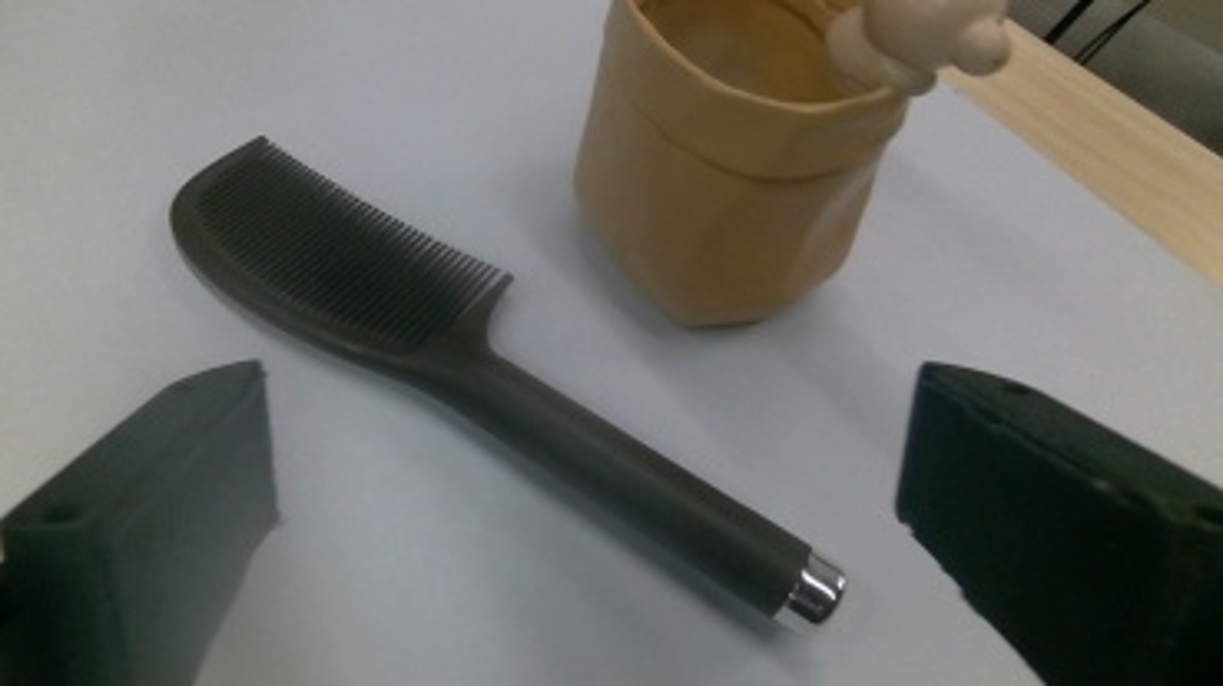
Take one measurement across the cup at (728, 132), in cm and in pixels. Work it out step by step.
Physical span: about 7.2 cm
Opposite edges: (591, 104), (877, 163)
Span in the image = sqrt((877 - 591)^2 + (163 - 104)^2) = 292 px
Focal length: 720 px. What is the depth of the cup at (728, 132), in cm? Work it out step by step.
Depth = focal length * physical span / span in the image = 720 * 7.2 / 292 = 17.8 cm
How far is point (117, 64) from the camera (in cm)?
26.0
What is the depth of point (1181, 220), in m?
0.28
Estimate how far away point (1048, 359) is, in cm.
21.4
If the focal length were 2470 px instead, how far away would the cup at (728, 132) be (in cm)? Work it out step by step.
Depth = focal length * physical span / span in the image = 2470 * 7.2 / 292 = 60.9 cm
